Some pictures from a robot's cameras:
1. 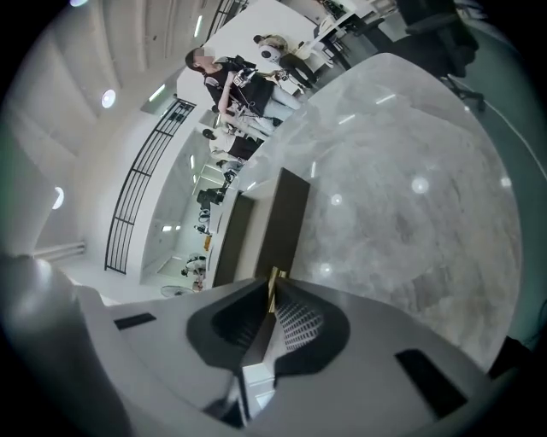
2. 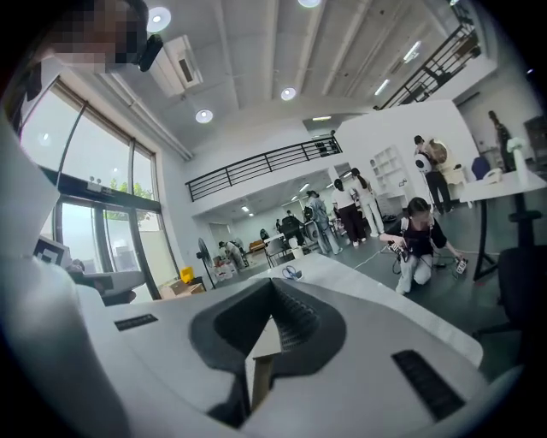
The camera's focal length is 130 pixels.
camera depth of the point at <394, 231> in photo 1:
0.13 metres.
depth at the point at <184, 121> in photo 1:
3.11 metres.
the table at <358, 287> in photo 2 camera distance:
0.41 metres.
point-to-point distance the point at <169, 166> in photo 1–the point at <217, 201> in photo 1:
2.00 metres.
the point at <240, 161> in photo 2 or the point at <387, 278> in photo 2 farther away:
The point at <240, 161> in photo 2.
